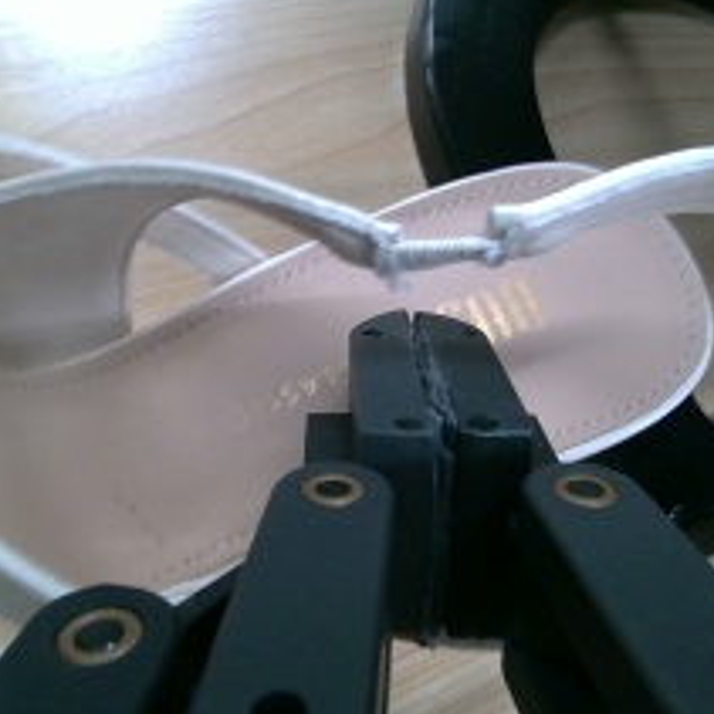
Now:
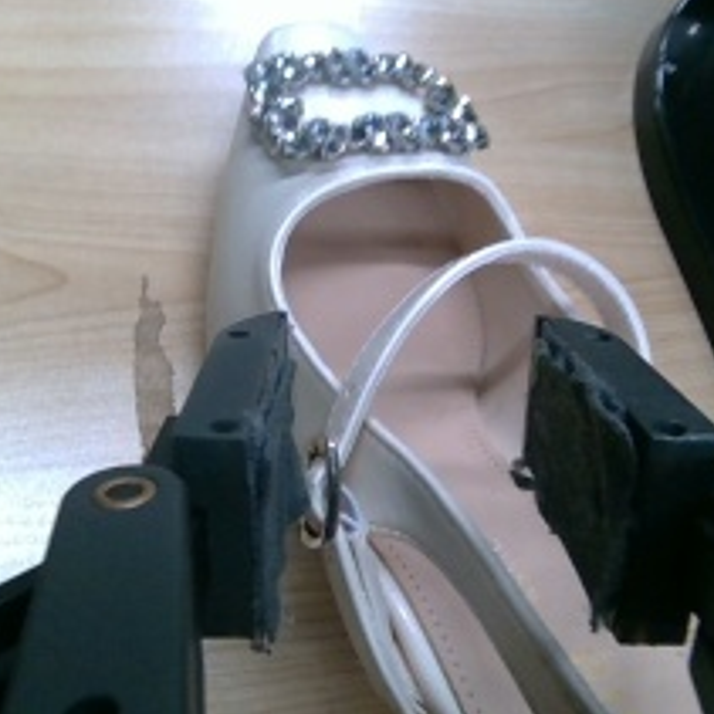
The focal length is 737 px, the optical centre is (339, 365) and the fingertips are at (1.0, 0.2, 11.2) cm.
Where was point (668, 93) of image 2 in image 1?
[439, 65]
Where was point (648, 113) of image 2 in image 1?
[421, 94]
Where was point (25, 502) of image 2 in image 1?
out of view
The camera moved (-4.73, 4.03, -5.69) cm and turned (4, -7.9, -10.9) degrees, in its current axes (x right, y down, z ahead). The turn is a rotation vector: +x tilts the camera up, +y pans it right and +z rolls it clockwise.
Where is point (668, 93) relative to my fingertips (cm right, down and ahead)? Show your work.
Match in image 1: (439, 65)
Lens distortion: small
Corrected for the turn = (439, 65) rotated by (-4, 7.9, 10.9) degrees = (592, 148)
Shift in x = 592 - 668 = -76 px
Pixels from centre = 592 - 339 = 253 px
Depth = (focal length · move right - pixels from centre · move ahead) / shift = (737 · (-4.73) - 253 · (-5.69)) / (-76) = (-3486.01 - (-1439.57)) / (-76) = -2046.44 / (-76) = 26.9 cm
Right of the camera ≈ 12.2 cm
Down from the camera ≈ -10.1 cm
Offset = (right, down, depth) - fingertips = (12.2, -10.1, 26.9) - (1.0, 0.2, 11.2) = (11.2, -10.3, 15.7) cm
Between the fingers? no
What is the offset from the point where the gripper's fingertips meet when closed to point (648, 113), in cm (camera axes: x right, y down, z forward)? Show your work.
Match in image 1: (421, 94)
Lens distortion: small
Corrected for the turn = (421, 94) rotated by (-4, 7.9, 10.9) degrees = (568, 174)
Shift in x = 568 - 648 = -80 px
Pixels from centre = 568 - 339 = 229 px
Depth = (focal length · move right - pixels from centre · move ahead) / shift = (737 · (-4.73) - 229 · (-5.69)) / (-80) = (-3486.01 - (-1303.01)) / (-80) = -2183 / (-80) = 27.3 cm
Right of the camera ≈ 11.6 cm
Down from the camera ≈ -9.5 cm
Offset = (right, down, depth) - fingertips = (11.6, -9.5, 27.3) - (1.0, 0.2, 11.2) = (10.6, -9.7, 16.1) cm
Between the fingers? no
